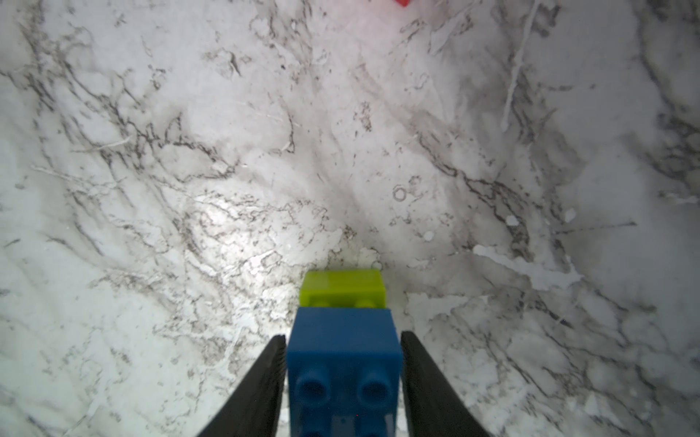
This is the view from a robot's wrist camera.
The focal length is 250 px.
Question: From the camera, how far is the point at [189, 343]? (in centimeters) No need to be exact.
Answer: 12 centimeters.

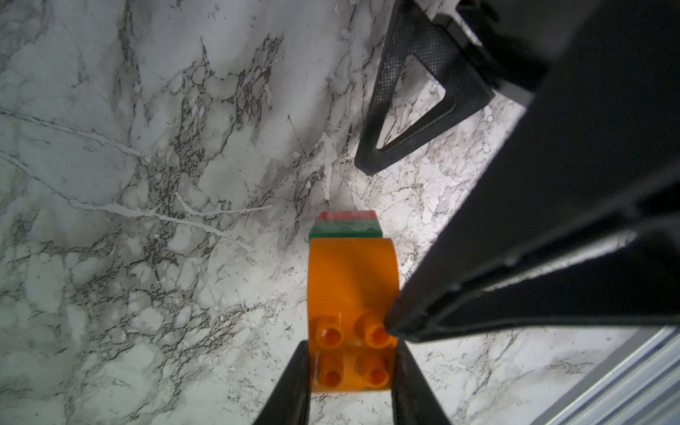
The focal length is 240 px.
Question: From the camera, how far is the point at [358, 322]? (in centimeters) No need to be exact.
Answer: 8 centimeters.

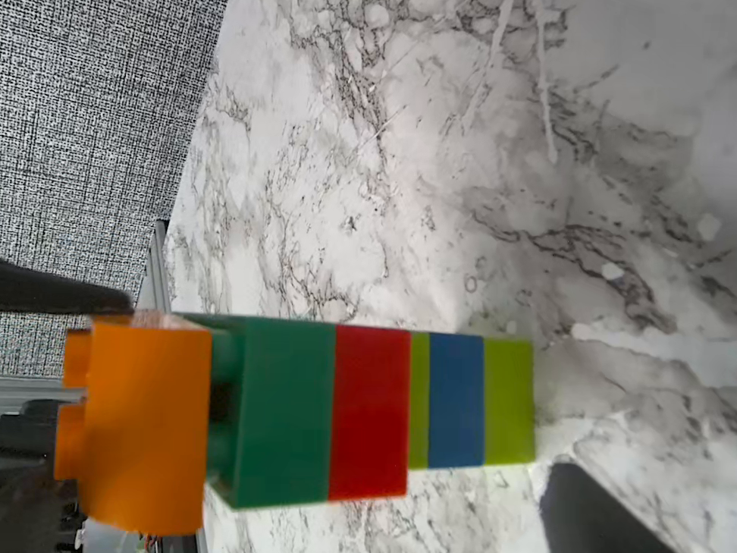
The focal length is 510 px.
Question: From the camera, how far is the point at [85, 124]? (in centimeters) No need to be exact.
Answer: 57 centimeters.

